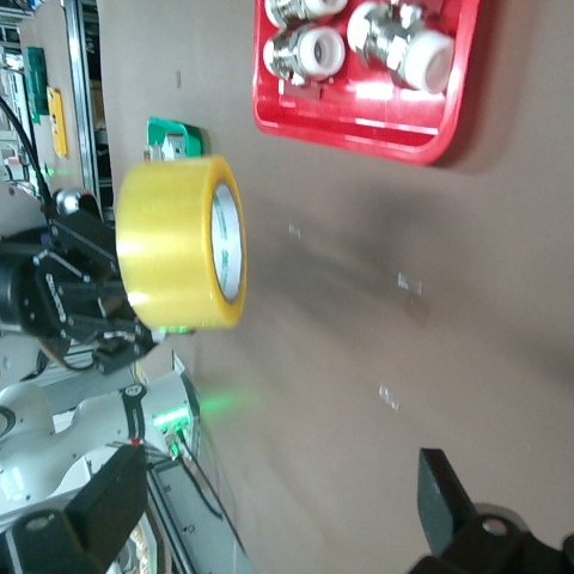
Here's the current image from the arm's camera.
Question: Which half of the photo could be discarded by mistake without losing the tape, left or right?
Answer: right

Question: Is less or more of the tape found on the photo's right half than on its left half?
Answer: less

